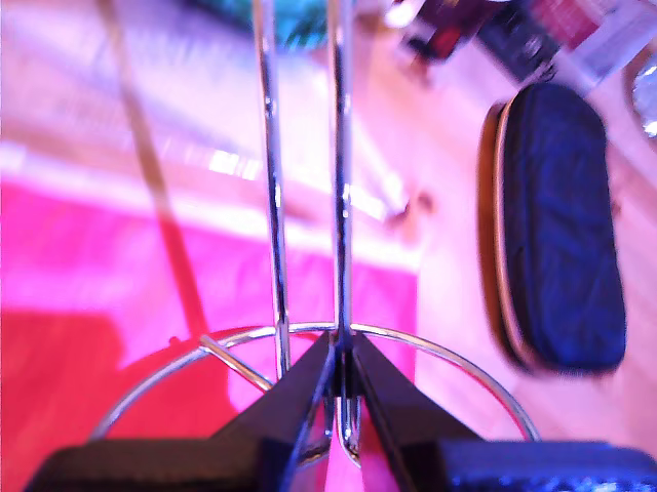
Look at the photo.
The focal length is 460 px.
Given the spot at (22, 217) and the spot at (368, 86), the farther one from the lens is the spot at (368, 86).
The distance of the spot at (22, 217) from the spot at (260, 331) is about 136 mm.
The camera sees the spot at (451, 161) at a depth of 367 mm.
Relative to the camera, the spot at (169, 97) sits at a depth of 295 mm.
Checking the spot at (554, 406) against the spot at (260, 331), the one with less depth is the spot at (260, 331).
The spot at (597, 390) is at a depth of 343 mm.
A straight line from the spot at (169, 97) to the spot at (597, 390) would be 361 mm long.
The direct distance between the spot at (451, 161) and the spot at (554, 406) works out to 193 mm.
